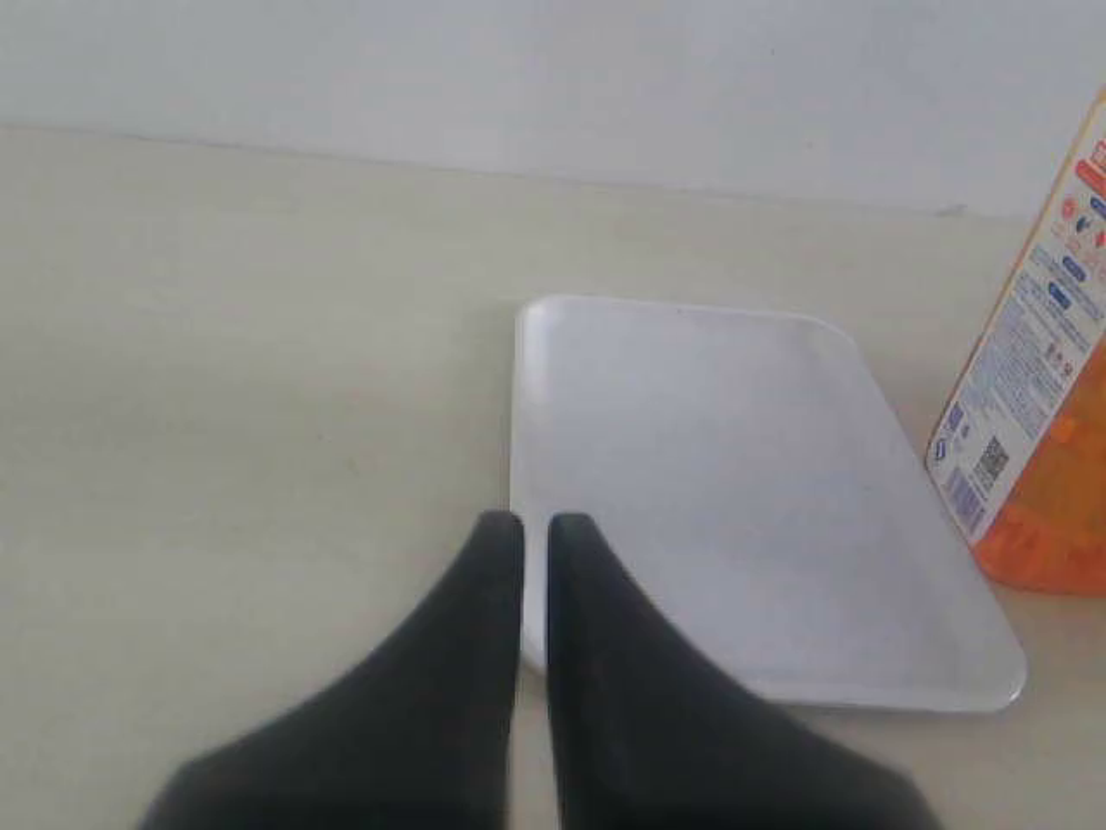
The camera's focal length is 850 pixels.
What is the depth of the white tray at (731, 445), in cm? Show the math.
Actual span: about 20.0 cm
Edge pixels: (512, 485), (950, 521)
Apparent span = sqrt((950 - 512)^2 + (521 - 485)^2) = 439 px
Depth = focal length * actual span / apparent span = 850 * 20.0 / 439 = 38.7 cm
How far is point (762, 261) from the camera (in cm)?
59.9
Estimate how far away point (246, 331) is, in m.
0.468
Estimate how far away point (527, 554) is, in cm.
10.3
